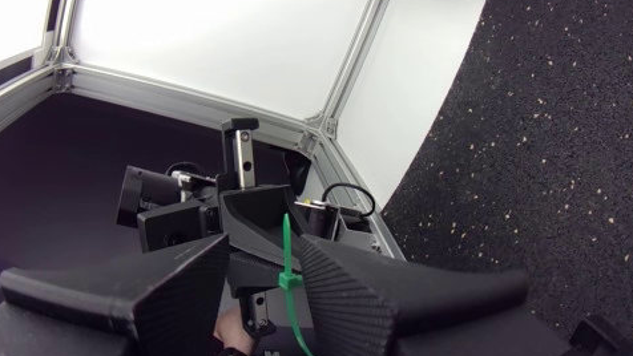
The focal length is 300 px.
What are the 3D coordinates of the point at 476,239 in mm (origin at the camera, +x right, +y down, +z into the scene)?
(203, 78, 337)

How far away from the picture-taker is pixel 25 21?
34.9 centimetres

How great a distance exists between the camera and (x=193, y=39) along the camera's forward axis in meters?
0.633

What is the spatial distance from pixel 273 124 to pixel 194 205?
58.8 cm

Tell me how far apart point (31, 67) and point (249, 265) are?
2.382 ft

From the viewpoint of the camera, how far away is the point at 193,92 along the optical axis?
2.240 ft

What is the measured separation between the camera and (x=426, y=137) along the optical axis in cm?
46.4

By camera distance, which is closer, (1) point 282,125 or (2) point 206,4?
(2) point 206,4

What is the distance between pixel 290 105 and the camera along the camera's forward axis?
0.793 metres

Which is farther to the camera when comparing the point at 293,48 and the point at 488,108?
the point at 293,48

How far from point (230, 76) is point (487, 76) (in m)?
0.589

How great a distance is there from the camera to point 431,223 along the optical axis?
417 mm

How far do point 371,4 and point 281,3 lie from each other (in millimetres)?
226

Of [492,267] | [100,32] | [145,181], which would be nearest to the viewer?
[145,181]

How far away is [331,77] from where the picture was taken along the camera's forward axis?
0.778m

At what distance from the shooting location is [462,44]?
0.422m

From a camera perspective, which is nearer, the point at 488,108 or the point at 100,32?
the point at 488,108

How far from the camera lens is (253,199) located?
18.9 cm

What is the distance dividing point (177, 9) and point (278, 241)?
67.9 cm

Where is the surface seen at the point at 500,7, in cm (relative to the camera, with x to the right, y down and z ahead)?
(28.4, -24.0, 33.2)

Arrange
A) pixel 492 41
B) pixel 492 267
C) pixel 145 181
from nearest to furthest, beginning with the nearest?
1. pixel 145 181
2. pixel 492 267
3. pixel 492 41

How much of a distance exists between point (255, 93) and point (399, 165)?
42.6 cm

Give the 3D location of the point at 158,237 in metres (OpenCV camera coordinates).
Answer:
(-0.108, 0.043, 0.188)
